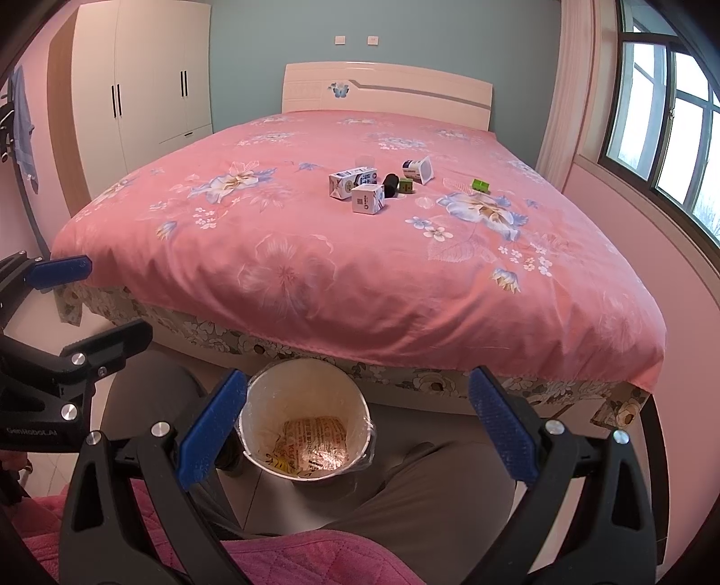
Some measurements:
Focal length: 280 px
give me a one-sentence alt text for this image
A bedroom seen from a gripper camera, with small packages scattered on a pink floral bed and a bin on the floor in front of it.
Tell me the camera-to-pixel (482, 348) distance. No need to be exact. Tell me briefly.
That's 38 cm.
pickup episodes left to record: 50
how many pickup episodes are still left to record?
There are 50 episodes left to record.
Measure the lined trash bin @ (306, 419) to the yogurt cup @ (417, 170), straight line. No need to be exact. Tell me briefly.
Around 72 cm.
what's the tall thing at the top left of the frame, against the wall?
white wardrobe
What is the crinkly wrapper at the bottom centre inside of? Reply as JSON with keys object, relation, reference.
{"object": "crinkly wrapper", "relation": "in", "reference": "white trash bin"}
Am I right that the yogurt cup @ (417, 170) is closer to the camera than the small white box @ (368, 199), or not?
No.
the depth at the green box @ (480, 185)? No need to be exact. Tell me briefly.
Its depth is about 62 cm.
